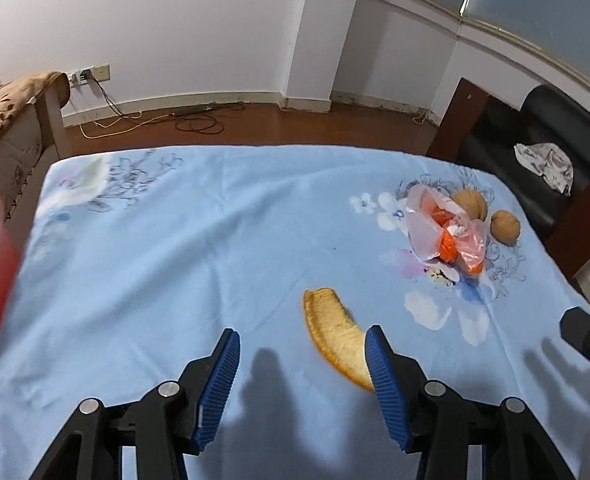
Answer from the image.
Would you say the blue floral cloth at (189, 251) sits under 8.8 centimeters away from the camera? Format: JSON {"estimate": false}
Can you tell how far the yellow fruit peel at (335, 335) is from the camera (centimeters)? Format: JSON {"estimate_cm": 13.7}
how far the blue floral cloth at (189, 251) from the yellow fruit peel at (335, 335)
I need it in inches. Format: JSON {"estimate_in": 4.0}
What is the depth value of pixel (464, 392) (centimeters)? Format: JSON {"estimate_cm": 13.4}
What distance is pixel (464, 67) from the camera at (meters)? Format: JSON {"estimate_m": 1.567}
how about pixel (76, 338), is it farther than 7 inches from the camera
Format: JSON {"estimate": false}
